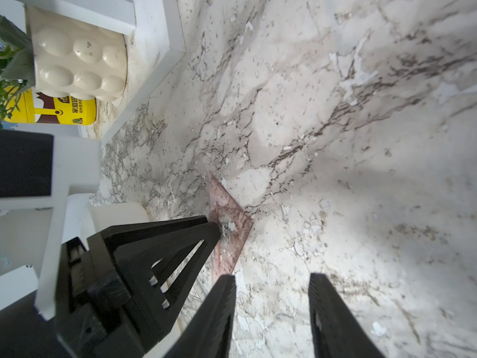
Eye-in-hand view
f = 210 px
Question: How far to the left or right of where the gripper is pointing is the shorter pink ruler in metres? Return JSON. Count right as positive.
Answer: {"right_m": -0.042}

Question: What's the camera depth reading for the shorter pink ruler in metres? Return JSON.
Answer: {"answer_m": 0.191}

